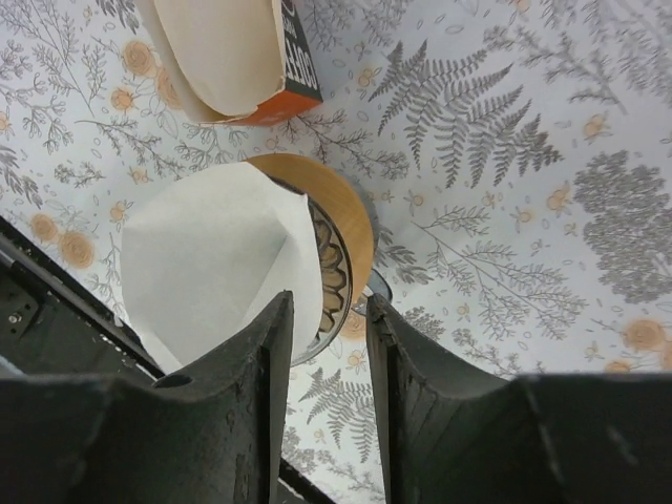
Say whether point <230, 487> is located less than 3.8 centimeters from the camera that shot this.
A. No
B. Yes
A
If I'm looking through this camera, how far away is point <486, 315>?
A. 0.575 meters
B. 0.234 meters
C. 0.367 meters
C
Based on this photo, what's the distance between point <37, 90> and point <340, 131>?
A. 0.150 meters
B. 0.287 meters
B
